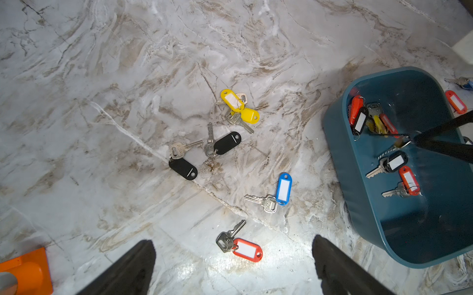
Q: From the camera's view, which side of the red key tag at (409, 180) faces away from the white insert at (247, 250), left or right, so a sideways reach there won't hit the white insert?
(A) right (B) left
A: (A)
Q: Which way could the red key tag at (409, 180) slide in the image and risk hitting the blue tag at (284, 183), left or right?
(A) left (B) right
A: (A)
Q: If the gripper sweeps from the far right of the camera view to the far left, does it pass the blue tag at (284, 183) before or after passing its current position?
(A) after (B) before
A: (B)
